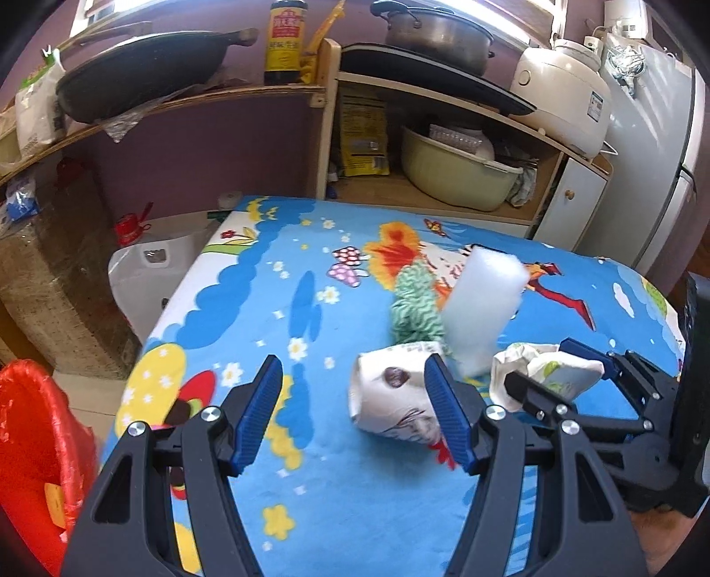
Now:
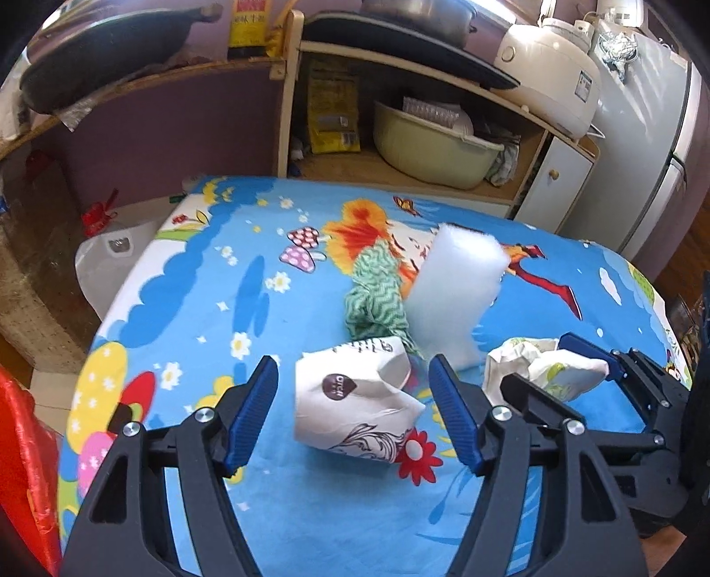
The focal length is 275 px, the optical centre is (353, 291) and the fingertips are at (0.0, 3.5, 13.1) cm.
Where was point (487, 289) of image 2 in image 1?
[510, 303]
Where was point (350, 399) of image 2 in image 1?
[405, 387]
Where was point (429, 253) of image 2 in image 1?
[461, 271]
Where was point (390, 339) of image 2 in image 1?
[431, 343]
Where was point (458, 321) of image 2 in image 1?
[485, 331]
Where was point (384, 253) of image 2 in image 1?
[422, 271]
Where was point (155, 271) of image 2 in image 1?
[210, 281]
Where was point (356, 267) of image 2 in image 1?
[398, 283]
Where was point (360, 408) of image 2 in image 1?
[413, 395]
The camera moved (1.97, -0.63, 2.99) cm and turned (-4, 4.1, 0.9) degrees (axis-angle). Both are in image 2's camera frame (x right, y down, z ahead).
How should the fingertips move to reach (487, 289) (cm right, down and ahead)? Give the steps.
In image 1: (510, 303)
Lens distortion: too large to triangulate
Estimated depth ≈ 16.2 cm
Right of the camera ≈ 8.6 cm
Down from the camera ≈ -0.2 cm
Offset = (right, down, depth) - fingertips = (8.6, -0.2, 16.2) - (0.0, 3.5, 13.1) = (8.6, -3.7, 3.1) cm
Would closing now pinch that exact spot? no
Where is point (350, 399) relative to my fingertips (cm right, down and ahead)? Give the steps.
In image 1: (405, 387)
Lens distortion: too large to triangulate
Estimated depth ≈ 11.5 cm
Right of the camera ≈ -0.1 cm
Down from the camera ≈ 4.8 cm
Offset = (right, down, depth) - fingertips = (-0.1, 4.8, 11.5) - (0.0, 3.5, 13.1) = (-0.1, 1.3, -1.6) cm
Would closing now pinch that exact spot? yes
